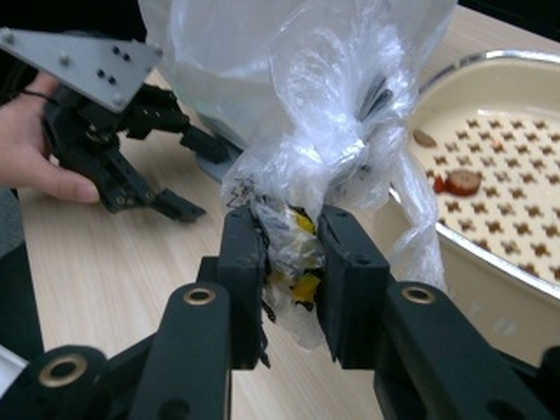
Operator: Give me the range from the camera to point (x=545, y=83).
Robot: Somewhere near 217 mm.
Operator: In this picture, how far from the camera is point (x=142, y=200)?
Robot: It's 273 mm away.
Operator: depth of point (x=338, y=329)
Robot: Approximately 82 mm.
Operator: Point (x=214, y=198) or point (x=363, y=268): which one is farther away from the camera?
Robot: point (x=214, y=198)
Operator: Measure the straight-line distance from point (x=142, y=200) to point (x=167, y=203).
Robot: Just about 18 mm.
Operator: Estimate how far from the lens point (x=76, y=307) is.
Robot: 269 mm or so.
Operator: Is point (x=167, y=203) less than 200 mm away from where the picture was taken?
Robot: Nope.
